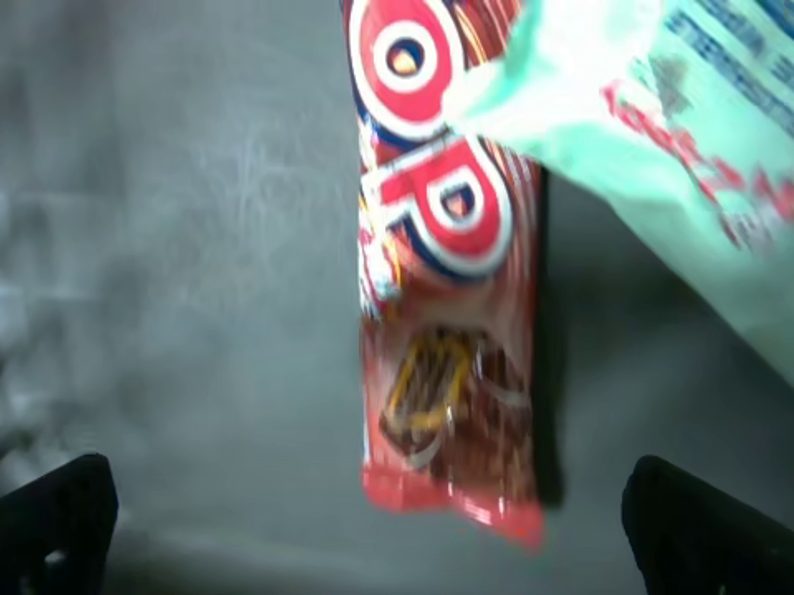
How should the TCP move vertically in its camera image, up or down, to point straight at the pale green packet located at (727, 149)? up
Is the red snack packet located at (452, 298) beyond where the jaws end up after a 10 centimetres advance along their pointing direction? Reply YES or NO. NO
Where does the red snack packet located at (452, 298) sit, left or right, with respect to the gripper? right
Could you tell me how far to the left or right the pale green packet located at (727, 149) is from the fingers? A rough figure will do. right 7 centimetres
